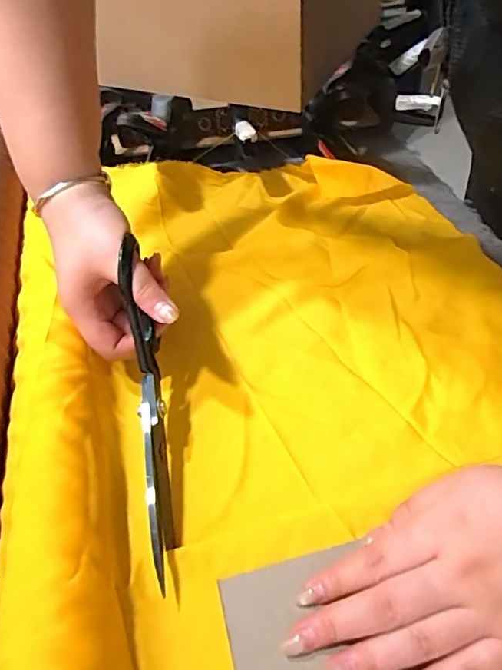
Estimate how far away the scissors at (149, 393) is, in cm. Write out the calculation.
Opposite edges: (122, 240), (165, 592)
True size across the view ≈ 24.4 cm
Size in the image = sqrt((165 - 122)^2 + (592 - 240)^2) = 355 px
Focal length ≈ 480 px
Depth = focal length * true size / size in the image = 480 * 24.4 / 355 = 33.0 cm
